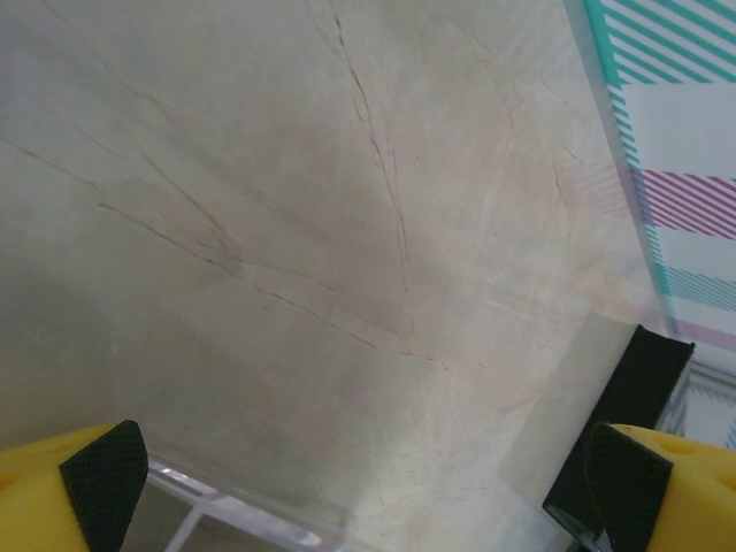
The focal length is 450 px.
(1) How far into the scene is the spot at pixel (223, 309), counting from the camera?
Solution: Approx. 11.1cm
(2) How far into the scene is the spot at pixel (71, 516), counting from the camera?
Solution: Approx. 7.1cm
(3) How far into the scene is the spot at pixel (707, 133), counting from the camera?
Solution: Approx. 24.6cm
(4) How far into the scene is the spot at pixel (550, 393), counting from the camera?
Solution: Approx. 29.5cm
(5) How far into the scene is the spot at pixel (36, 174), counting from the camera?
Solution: Approx. 7.8cm
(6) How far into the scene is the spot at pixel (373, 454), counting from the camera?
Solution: Approx. 17.4cm
